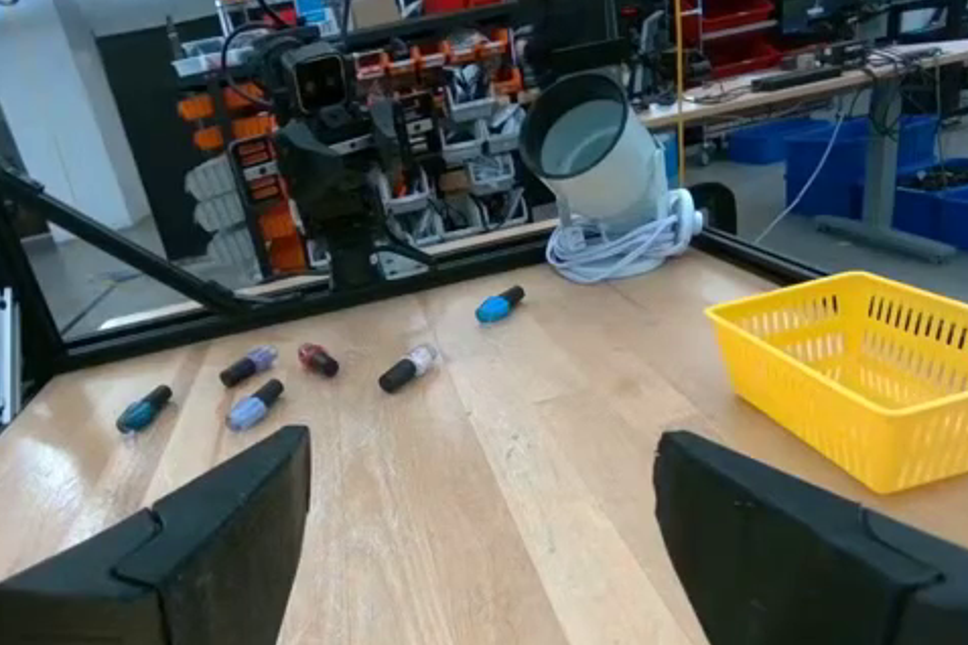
Tell me the sideways offset of the basket @ (904, 378) relative to the end effector.

Something like 0.285 meters right.

In the approach direction, what's the distance between the fingertips and the basket @ (904, 378)?

It's 0.265 meters.

